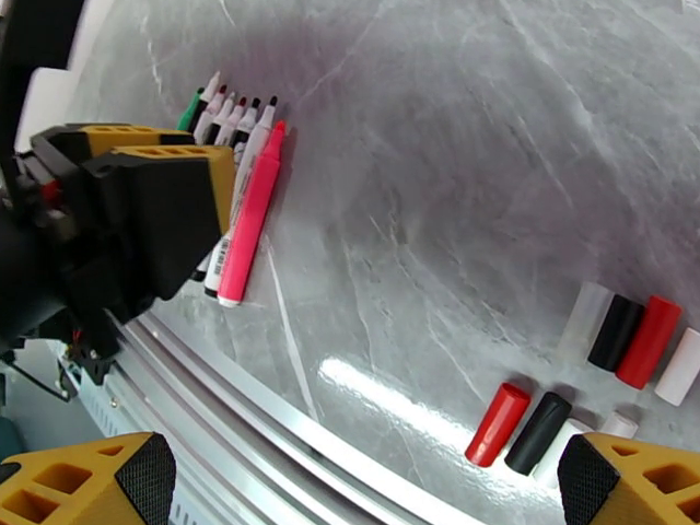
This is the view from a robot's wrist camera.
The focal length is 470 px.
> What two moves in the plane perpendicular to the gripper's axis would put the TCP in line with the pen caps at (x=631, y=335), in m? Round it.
0.11 metres to the right, 0.03 metres down.
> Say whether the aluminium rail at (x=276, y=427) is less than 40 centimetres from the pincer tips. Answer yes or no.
Yes.
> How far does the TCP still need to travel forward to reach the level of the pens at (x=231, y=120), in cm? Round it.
26 centimetres.
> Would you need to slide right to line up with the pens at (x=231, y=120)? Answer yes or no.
No.
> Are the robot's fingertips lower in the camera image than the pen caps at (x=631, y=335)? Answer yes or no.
Yes.
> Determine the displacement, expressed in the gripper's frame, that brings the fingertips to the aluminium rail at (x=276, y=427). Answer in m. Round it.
0.06 metres to the left, 0.14 metres down, 0.13 metres forward.
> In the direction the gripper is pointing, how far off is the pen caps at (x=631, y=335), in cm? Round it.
7 centimetres.
